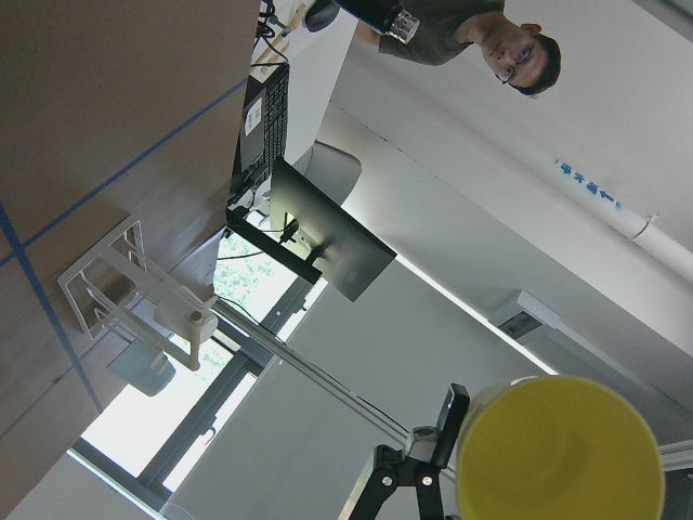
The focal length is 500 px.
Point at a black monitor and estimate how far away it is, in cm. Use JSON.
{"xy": [323, 243], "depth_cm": 119.5}
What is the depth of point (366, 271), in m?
1.162
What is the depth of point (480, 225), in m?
2.442
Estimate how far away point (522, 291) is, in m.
2.595
